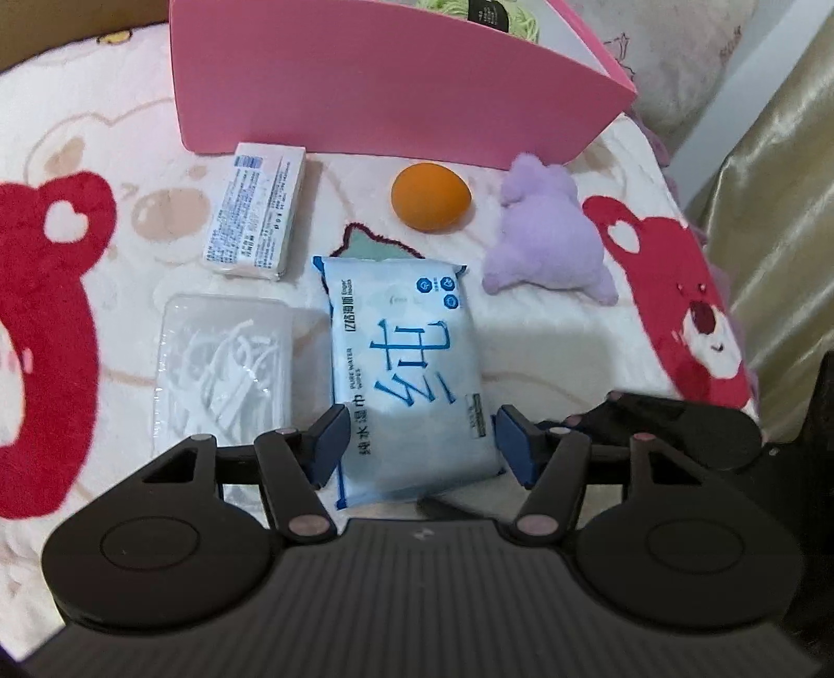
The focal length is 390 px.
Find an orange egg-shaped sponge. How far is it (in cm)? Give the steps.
Position in the image: (430, 196)
Opposite edges: (402, 170), (455, 223)
Size in pixels = sqrt((455 - 402)**2 + (223 - 170)**2) = 75 px
True size ~ 4.3 cm
Depth = focal length * true size / size in pixels = 390 * 4.3 / 75 = 22.4 cm
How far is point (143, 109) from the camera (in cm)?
18.6
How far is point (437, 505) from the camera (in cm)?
16.8
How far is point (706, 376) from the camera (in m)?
0.271
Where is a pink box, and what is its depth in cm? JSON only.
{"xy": [328, 76], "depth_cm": 16.6}
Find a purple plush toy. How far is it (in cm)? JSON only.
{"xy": [548, 245], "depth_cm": 21.8}
